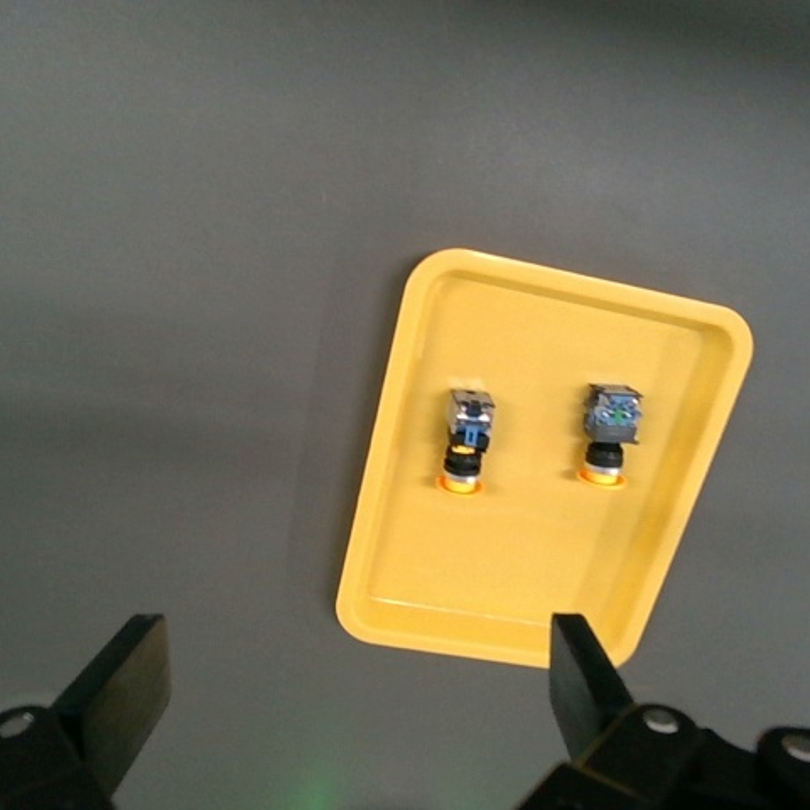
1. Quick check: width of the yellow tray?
Roughly 26.3 cm
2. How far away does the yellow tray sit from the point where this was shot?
Roughly 56.9 cm
